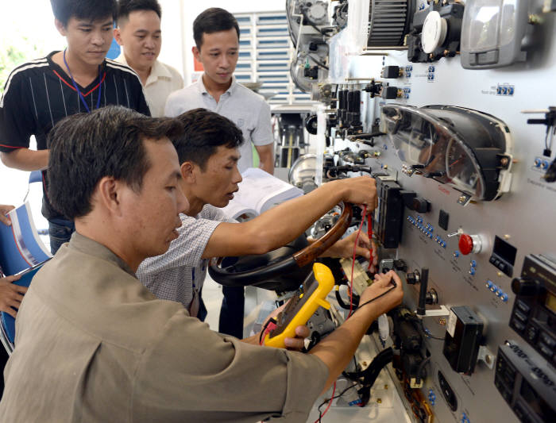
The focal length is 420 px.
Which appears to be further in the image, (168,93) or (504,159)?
(168,93)

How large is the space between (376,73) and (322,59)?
1347mm

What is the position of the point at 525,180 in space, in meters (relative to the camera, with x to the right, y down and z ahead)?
(0.48, -0.06, 0.82)

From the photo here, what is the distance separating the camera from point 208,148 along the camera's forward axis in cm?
151

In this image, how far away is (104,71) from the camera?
78.6 inches

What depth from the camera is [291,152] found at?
4.91 metres

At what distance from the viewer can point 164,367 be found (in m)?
0.74

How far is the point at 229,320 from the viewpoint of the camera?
7.76 ft

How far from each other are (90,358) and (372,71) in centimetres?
152

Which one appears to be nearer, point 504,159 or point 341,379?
point 504,159

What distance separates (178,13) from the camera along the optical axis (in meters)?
7.07

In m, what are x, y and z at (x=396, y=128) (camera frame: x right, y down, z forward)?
(0.37, -0.26, 1.31)

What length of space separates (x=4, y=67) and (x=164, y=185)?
5.00 metres

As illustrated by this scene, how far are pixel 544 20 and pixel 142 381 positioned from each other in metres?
0.95

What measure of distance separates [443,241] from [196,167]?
0.87 m

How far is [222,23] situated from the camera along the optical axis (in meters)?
2.43

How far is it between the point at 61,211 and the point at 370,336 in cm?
137

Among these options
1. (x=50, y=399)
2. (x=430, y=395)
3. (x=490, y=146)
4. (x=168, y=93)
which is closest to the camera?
(x=50, y=399)

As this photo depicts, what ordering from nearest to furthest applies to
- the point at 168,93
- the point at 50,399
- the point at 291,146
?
the point at 50,399
the point at 168,93
the point at 291,146

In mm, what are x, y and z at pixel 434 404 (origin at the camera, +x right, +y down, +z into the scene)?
(471, 582, 1269)

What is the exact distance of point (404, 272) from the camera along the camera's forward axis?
4.97ft

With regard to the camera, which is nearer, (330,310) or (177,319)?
(177,319)

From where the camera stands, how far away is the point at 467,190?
959 mm
